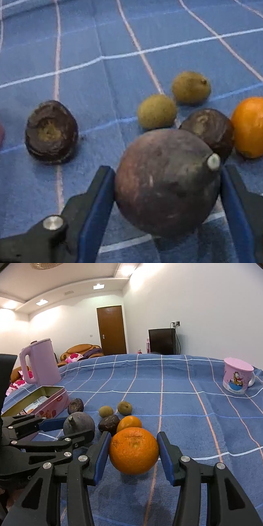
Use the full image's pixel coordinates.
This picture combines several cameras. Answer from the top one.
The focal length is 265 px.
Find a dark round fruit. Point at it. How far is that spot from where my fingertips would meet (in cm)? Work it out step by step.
Where the fingertips would meet: at (166, 173), depth: about 13.1 cm
Dark round fruit: at (166, 186), depth: about 9.7 cm
Forward = object depth - fingertip depth = 9.7 - 13.1 = -3.4 cm
Right of the fingertips: about 0.0 cm
Down from the fingertips: about -0.4 cm
Straight-line distance = sqrt(forward^2 + right^2 + down^2) = sqrt((-3.4)^2 + 0.0^2 + (-0.4)^2) = 3.4 cm
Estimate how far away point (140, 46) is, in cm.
27.9
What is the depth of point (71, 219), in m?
0.079
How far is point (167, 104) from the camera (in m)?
0.182
